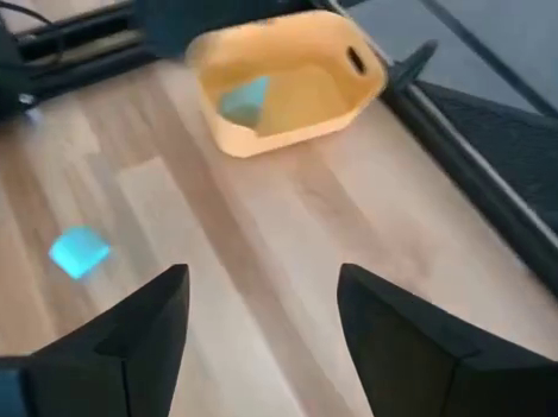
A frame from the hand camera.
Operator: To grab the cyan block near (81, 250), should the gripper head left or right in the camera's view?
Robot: Left
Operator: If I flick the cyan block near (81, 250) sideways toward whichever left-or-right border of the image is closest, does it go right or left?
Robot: Left
